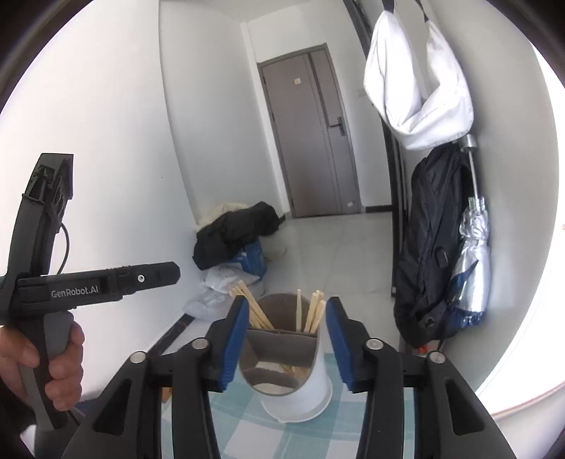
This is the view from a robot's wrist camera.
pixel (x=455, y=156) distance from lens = 28.6 centimetres
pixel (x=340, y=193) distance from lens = 238.0 centimetres
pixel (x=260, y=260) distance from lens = 148.8 centimetres
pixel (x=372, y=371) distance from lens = 6.7 centimetres
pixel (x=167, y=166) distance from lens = 107.2 centimetres
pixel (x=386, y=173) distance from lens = 207.6 centimetres
